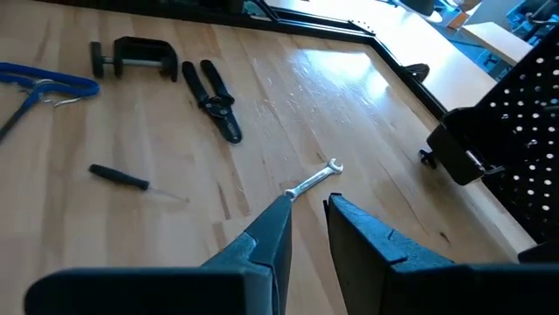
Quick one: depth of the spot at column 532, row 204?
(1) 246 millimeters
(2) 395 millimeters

2

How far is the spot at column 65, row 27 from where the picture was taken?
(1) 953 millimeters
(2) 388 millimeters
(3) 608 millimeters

2

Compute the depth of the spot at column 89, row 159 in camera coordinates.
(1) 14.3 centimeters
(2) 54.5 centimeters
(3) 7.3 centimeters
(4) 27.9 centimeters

4

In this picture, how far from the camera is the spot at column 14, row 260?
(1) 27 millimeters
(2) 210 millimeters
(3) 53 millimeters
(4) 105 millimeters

2

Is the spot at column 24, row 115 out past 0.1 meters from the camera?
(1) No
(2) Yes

2

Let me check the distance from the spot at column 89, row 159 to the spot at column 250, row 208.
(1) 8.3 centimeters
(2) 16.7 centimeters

2

